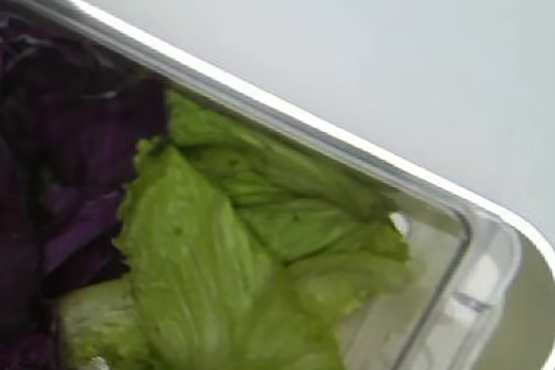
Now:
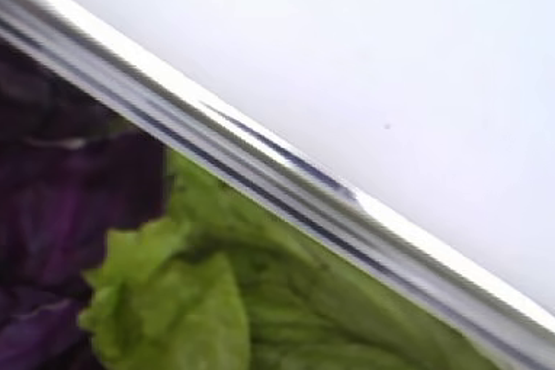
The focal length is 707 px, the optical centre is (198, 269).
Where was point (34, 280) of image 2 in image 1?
[94, 182]
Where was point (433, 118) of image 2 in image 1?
[338, 58]
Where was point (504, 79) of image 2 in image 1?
[379, 27]
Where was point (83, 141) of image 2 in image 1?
[114, 92]
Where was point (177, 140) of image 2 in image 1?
[172, 81]
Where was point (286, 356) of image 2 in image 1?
[256, 213]
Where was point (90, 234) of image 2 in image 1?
[125, 151]
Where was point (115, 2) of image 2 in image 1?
[127, 11]
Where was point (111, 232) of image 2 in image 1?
[138, 142]
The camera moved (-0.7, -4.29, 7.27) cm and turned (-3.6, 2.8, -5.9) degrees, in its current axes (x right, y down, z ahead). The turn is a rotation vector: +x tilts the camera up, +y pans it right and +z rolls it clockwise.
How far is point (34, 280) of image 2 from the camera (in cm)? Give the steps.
Match in image 1: (94, 182)
Lens distortion: small
With the camera's turn undone = (94, 182) rotated by (3.6, -2.8, 5.9) degrees = (69, 123)
Shift in y = 123 − 280 = -157 px
Pixels from centre = 123 − 269 = -146 px
Depth = (focal length × move down − pixels from centre × move ahead) ÷ shift = (707 × (-4.29) − (-146) × 7.27) ÷ (-157) = (-3033.03 − (-1061.42)) ÷ (-157) = -1971.61 ÷ (-157) = 12.6 cm
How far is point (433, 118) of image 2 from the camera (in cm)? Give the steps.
Match in image 1: (338, 58)
Lens distortion: small
With the camera's turn undone = (338, 58) rotated by (3.6, -2.8, 5.9) degrees = (328, 25)
Shift in x = 328 − 433 = -105 px
Pixels from centre = 328 − 198 = 130 px
Depth = (focal length × move right − pixels from centre × move ahead) ÷ shift = (707 × (-0.7) − 130 × 7.27) ÷ (-105) = (-494.9 − 945.1) ÷ (-105) = -1440 ÷ (-105) = 13.7 cm
